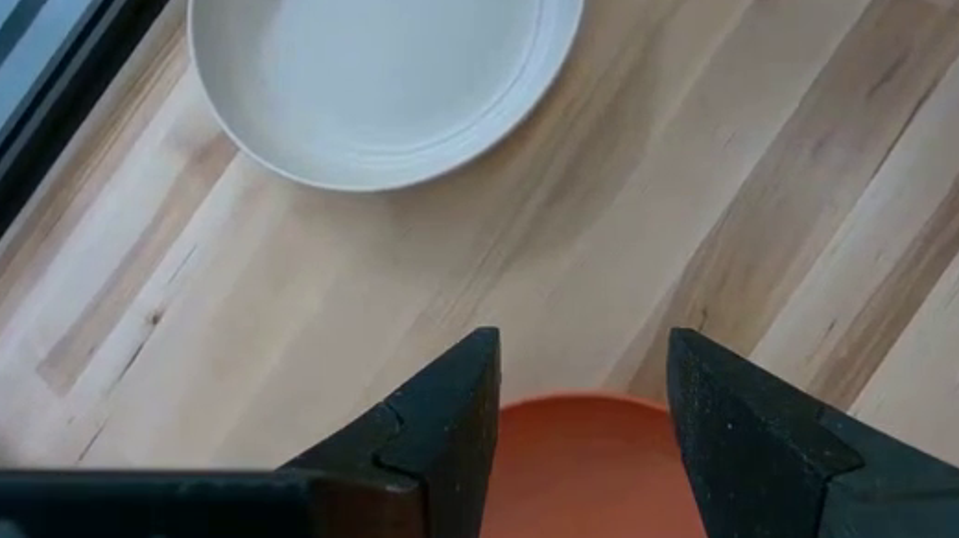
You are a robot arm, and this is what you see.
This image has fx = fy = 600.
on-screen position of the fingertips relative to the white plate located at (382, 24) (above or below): Below.
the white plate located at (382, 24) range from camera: 309 millimeters.
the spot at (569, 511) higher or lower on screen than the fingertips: Lower.
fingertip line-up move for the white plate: Left by 91 millimeters, up by 61 millimeters.
